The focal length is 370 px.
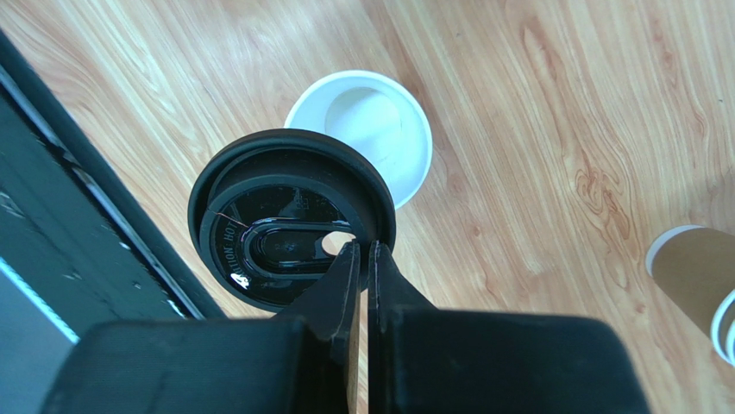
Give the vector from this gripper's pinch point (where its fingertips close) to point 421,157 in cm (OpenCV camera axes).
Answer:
(3.6, -4.6, 7.9)

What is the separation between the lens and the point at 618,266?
0.341 m

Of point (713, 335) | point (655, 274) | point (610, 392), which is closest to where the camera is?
point (610, 392)

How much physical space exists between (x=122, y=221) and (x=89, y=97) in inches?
4.59

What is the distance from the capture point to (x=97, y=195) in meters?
0.345

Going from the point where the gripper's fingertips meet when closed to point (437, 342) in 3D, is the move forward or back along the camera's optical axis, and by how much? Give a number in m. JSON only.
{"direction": "back", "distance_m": 0.117}

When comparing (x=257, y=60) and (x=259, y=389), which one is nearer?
(x=259, y=389)

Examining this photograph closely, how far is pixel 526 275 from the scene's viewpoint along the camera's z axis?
1.145ft

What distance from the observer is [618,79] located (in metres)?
0.285

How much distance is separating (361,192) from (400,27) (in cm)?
18.5

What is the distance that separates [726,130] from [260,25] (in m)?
0.377

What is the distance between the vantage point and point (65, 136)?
0.327 meters

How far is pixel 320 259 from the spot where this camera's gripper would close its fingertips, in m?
0.018

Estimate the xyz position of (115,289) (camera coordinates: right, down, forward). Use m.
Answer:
(-0.250, 0.086, 0.371)

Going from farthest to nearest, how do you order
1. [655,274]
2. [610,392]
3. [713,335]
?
[655,274] → [713,335] → [610,392]

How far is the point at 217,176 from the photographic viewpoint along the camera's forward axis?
148 millimetres

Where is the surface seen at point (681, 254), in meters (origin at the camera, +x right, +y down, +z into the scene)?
(0.258, 0.040, 0.298)

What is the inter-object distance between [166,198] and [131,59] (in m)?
0.119

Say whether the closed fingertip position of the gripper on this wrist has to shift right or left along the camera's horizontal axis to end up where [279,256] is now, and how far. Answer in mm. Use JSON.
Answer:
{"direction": "left", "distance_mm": 34}

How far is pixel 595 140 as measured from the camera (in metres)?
0.302

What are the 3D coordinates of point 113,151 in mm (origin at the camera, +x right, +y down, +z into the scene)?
(-219, -47, 324)

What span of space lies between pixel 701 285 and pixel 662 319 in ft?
0.371

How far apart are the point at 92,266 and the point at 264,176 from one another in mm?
332

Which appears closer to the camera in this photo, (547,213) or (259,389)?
(259,389)

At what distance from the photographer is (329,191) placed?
0.136 meters

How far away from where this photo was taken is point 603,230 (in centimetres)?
32.9

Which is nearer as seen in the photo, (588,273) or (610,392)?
(610,392)
